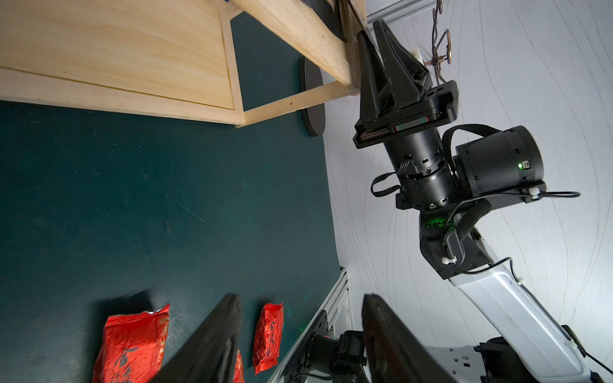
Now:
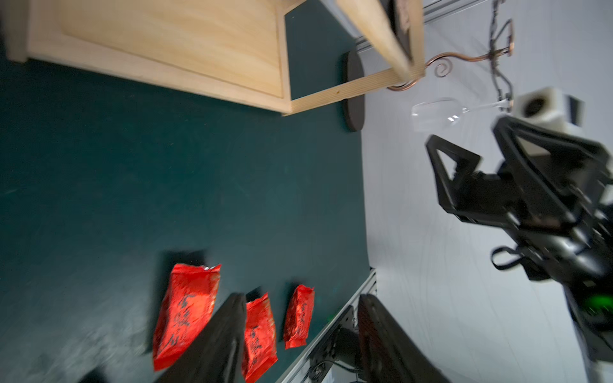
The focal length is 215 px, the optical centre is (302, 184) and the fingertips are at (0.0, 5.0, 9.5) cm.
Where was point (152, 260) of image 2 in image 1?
[78, 316]
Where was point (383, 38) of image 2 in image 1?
[324, 55]
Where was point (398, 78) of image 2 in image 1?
[347, 90]
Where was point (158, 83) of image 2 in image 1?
[69, 104]
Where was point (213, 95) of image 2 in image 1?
[146, 113]
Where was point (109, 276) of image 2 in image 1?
[15, 349]
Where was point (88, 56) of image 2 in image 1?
out of view
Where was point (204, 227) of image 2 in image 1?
[147, 263]
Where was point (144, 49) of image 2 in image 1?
[45, 66]
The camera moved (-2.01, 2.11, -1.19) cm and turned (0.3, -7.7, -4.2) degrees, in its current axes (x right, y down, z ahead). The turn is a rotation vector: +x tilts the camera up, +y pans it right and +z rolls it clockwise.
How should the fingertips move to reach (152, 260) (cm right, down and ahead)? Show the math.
Same point in image 1: (78, 316)
Lens distortion: small
Without the rotation = (78, 316) rotated by (-0.3, 7.7, 4.2) degrees = (123, 288)
Disparity in x = 123 − 152 = -29 px
Pixels from centre = 123 − 302 = -179 px
Depth = (focal length × move right − pixels from centre × move ahead) / disparity = (215 × (-2.01) − (-179) × (-1.19)) / (-29) = (-432.15 − 213.01) / (-29) = -645.16 / (-29) = 22.2 cm
Right of the camera ≈ -15.5 cm
Down from the camera ≈ 7.3 cm
Offset = (right, down, depth) − fingertips = (-15.5, 7.3, 22.2) − (0.0, 5.0, 9.5) = (-15.5, 2.3, 12.7) cm
Would the fingertips close on that exact spot? no
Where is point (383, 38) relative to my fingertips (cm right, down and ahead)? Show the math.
Same point in image 1: (324, 55)
Lens distortion: small
Without the rotation = (324, 55) rotated by (-0.3, 7.7, 4.2) degrees = (363, 56)
Disparity in x = 363 − 383 = -20 px
Pixels from centre = 363 − 302 = 61 px
Depth = (focal length × move right − pixels from centre × move ahead) / disparity = (215 × (-2.01) − 61 × (-1.19)) / (-20) = (-432.15 − (-72.59)) / (-20) = -359.56 / (-20) = 18.0 cm
Right of the camera ≈ 6.8 cm
Down from the camera ≈ -11.5 cm
Offset = (right, down, depth) − fingertips = (6.8, -11.5, 18.0) − (0.0, 5.0, 9.5) = (6.8, -16.5, 8.5) cm
Would the fingertips close on that exact spot? no
